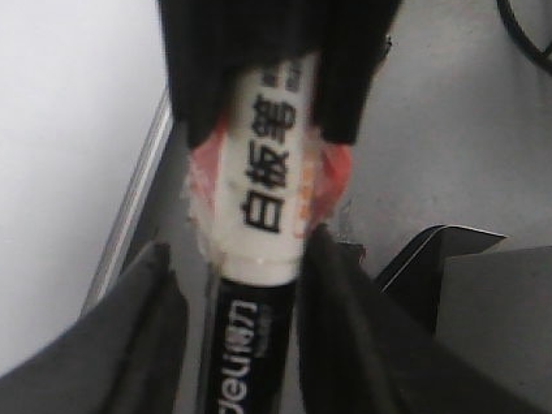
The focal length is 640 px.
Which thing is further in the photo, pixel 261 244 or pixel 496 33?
pixel 496 33

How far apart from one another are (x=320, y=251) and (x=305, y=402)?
2.4 centimetres

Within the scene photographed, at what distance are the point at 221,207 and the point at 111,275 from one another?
332mm

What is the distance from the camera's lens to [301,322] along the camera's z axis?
0.386 ft

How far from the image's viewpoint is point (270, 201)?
9.8 cm

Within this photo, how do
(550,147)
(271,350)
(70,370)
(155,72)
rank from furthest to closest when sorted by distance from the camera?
(550,147)
(155,72)
(271,350)
(70,370)

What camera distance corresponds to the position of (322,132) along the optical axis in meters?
0.094

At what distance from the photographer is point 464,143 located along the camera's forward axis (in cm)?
129.8

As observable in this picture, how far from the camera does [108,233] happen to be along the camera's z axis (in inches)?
16.42

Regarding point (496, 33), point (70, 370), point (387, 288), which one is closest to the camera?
point (70, 370)

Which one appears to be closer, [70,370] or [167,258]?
[70,370]

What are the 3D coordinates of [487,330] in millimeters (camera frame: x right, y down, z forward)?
(241, 139, 767)

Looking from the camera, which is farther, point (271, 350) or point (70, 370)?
point (271, 350)

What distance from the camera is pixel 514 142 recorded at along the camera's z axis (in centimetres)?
129.5

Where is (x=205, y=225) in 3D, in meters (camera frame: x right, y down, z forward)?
(-0.012, 0.003, 0.105)

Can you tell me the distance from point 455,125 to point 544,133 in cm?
17.2

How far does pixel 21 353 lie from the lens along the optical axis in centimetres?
37.3

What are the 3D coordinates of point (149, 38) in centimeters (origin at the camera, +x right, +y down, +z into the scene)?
(-8.9, -11.8, 43.5)

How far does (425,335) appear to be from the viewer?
93 mm

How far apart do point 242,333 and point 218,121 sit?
0.035m

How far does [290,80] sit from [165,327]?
0.148 feet

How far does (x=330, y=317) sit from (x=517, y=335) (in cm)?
65.5

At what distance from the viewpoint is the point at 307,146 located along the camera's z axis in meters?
0.096
